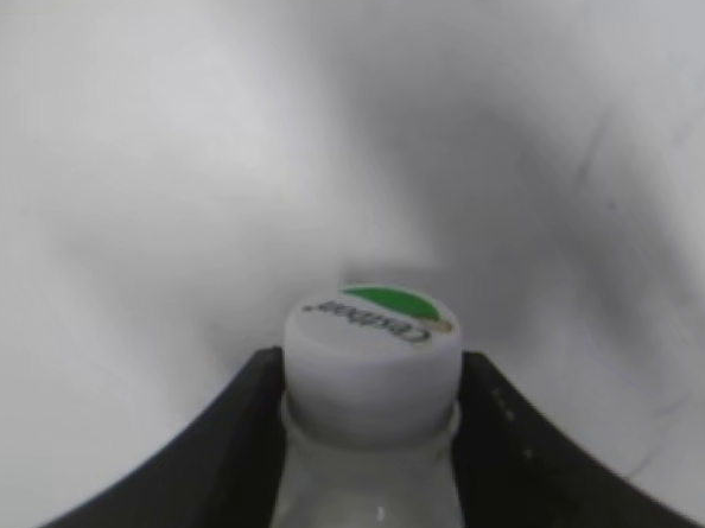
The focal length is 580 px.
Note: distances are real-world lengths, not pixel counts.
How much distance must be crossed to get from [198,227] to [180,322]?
24 mm

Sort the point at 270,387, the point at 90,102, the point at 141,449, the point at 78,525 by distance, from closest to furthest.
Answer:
the point at 78,525
the point at 270,387
the point at 90,102
the point at 141,449

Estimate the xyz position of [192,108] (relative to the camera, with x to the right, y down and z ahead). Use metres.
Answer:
(-0.034, -0.033, 0.124)

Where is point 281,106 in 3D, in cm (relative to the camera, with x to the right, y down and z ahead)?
(-1.5, -3.4, 12.4)

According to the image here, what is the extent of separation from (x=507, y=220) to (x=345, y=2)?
0.193 ft

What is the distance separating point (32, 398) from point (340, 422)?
3.58 inches

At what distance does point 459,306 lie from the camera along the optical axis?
0.140 meters

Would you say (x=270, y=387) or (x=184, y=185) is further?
(x=184, y=185)

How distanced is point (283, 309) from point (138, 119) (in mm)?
53

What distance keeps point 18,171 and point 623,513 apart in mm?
129

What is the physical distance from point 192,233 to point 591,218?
9.1cm

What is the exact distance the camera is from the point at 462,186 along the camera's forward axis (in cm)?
13.0

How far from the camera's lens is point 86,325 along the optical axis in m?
0.140

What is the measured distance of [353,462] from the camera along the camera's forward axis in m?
0.098

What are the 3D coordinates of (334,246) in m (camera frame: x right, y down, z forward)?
(-0.004, -0.004, 0.134)

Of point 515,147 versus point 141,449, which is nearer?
point 515,147

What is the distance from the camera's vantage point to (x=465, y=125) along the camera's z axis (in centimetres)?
12.6

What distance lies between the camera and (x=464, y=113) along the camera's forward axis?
0.125m

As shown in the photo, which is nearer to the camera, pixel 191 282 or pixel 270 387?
pixel 270 387

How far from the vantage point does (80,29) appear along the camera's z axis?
0.118 m

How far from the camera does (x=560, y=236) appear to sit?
0.135 metres

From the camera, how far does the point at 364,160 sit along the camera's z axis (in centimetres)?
12.8

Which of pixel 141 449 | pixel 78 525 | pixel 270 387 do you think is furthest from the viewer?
pixel 141 449
